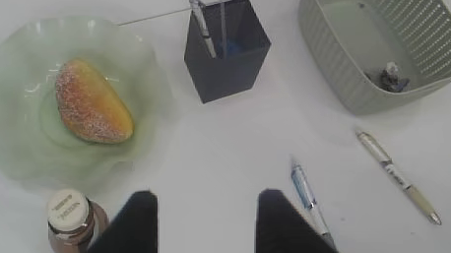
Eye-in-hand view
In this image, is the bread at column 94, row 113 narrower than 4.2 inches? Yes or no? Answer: Yes.
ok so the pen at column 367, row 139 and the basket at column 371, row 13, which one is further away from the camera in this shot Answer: basket
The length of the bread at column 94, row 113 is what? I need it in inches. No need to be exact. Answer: 4
